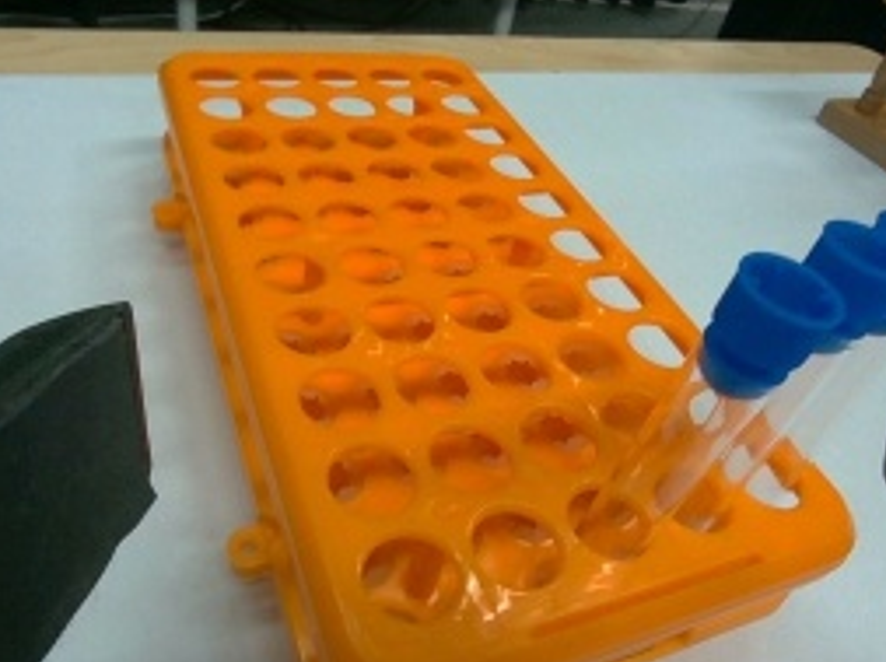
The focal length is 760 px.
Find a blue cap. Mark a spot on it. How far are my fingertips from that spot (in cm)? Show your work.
Where the fingertips would meet: pixel (514, 350), depth: about 11.2 cm
Blue cap: pixel (775, 313), depth: about 10.8 cm
Forward = object depth - fingertip depth = 10.8 - 11.2 = -0.4 cm
Right of the fingertips: about 3.7 cm
Down from the fingertips: about -0.5 cm
Straight-line distance = sqrt(forward^2 + right^2 + down^2) = sqrt((-0.4)^2 + 3.7^2 + (-0.5)^2) = 3.8 cm
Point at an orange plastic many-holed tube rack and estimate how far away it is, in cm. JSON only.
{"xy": [453, 338], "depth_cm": 19.1}
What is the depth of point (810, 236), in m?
0.366
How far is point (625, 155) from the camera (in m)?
0.392
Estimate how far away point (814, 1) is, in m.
1.376
